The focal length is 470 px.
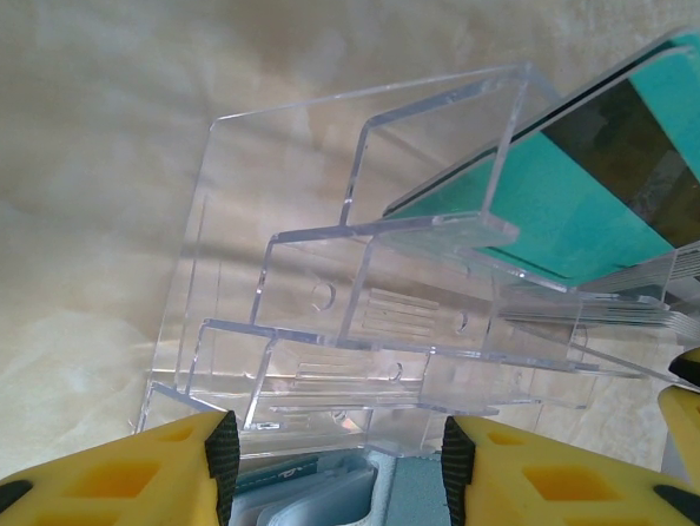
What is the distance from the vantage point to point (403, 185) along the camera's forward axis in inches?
7.71

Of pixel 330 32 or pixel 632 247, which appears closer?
pixel 632 247

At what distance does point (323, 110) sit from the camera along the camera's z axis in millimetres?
163

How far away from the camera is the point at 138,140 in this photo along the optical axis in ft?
0.41

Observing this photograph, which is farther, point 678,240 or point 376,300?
point 376,300

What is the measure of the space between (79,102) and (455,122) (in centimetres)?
15.4

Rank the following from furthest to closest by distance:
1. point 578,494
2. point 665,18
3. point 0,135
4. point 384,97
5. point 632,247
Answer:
point 665,18 > point 384,97 > point 632,247 > point 0,135 > point 578,494

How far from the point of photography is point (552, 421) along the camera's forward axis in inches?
13.36

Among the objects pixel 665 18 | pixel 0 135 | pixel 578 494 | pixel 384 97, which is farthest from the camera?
pixel 665 18

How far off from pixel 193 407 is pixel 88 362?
0.04 m

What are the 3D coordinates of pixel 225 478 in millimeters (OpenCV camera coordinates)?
(-23, 40, 85)

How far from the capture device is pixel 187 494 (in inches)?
2.58

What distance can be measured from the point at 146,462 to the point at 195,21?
11.6 cm

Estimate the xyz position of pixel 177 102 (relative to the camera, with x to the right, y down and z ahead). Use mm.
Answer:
(-49, -45, 129)

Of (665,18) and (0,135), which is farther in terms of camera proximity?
(665,18)

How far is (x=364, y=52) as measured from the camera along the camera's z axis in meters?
0.17

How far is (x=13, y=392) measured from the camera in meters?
0.11

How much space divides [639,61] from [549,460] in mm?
61

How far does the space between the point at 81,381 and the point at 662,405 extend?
19.4 cm

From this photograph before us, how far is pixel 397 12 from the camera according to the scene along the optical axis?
179mm

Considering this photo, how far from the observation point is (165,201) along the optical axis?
0.430 ft

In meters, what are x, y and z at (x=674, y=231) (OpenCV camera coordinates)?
(0.082, -0.008, 0.118)

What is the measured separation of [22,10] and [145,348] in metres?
0.09
